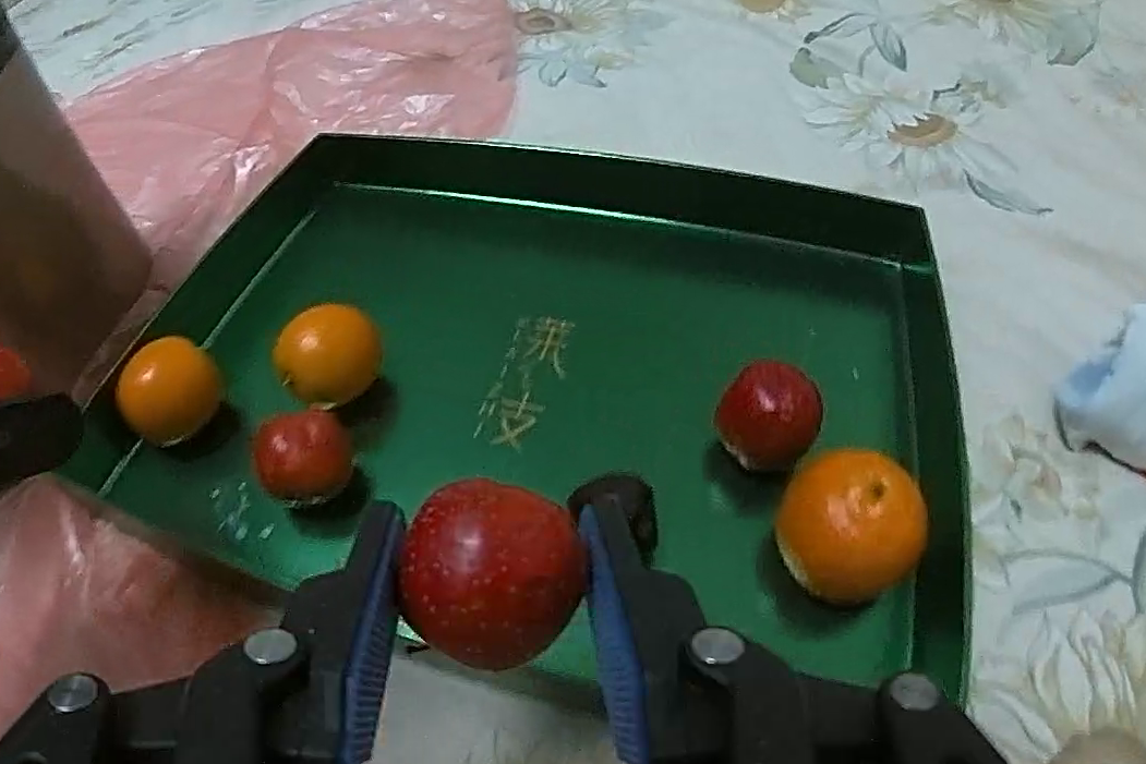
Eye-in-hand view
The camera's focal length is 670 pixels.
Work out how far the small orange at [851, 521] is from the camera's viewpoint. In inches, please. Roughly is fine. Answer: 6 inches
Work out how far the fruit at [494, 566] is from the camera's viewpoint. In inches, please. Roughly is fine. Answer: 4 inches
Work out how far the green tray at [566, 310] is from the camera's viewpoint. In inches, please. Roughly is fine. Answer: 10 inches
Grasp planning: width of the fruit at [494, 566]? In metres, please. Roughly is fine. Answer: 0.03 metres
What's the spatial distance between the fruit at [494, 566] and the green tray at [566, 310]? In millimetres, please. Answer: 182 millimetres
